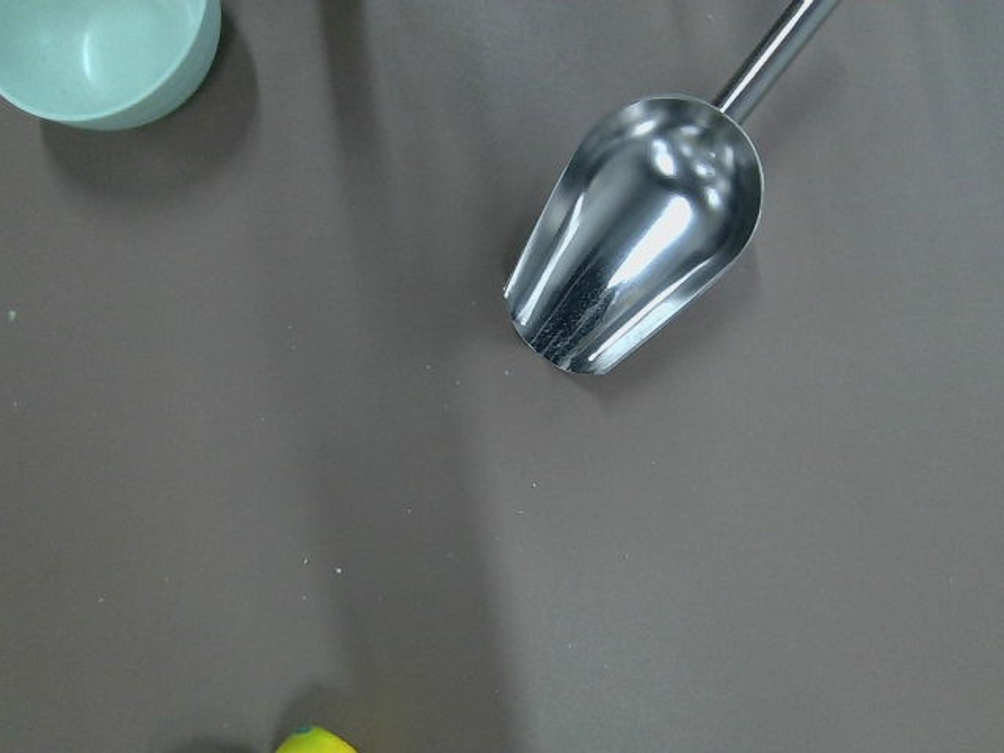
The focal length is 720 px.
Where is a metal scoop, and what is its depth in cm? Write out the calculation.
Location: (650, 212)
Endpoints: (604, 121), (757, 222)
Size in pixels = √((757 − 604)² + (222 − 121)²) = 183 px
Physical size ≈ 9.1 cm
Distance = focal length × physical size ÷ size in pixels = 720 × 9.1 ÷ 183 = 35.8 cm
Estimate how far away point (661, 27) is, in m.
0.40
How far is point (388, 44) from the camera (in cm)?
41.2
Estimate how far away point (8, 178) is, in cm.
43.2
